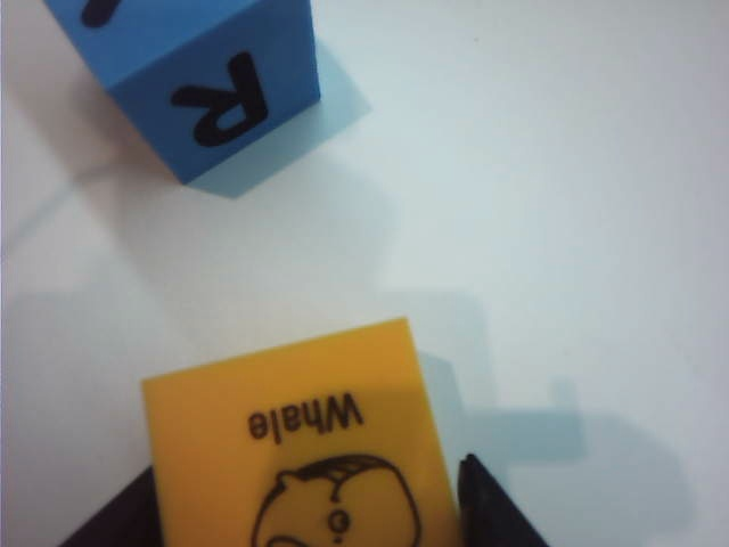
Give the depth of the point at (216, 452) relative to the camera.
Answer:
93 mm
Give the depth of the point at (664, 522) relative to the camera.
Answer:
137 mm
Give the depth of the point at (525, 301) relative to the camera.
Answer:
150 mm
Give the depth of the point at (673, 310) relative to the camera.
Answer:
150 mm
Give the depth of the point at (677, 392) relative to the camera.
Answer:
145 mm
